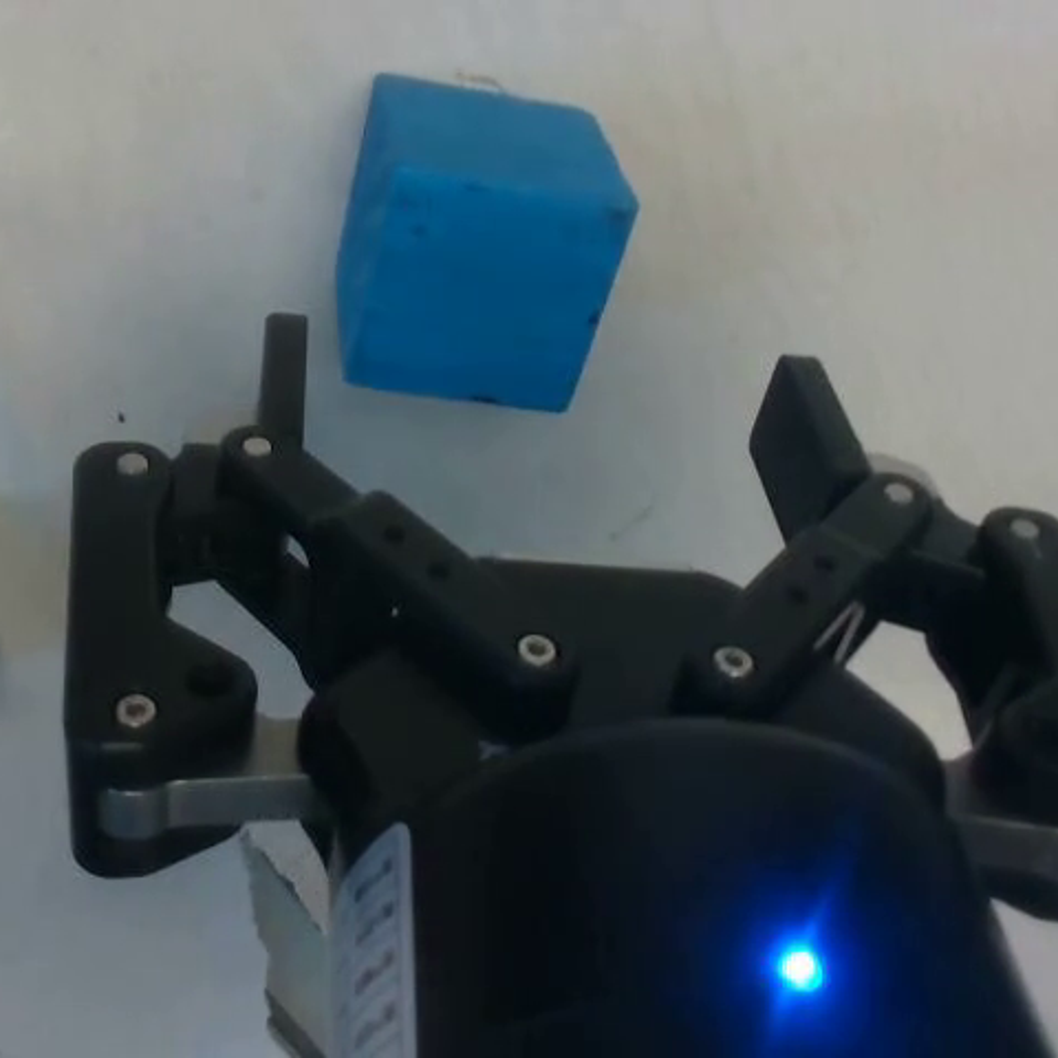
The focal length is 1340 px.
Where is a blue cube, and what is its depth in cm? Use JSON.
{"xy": [492, 203], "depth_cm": 25.6}
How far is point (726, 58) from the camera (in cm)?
29.5
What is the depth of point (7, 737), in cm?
40.6
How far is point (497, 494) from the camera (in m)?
0.364
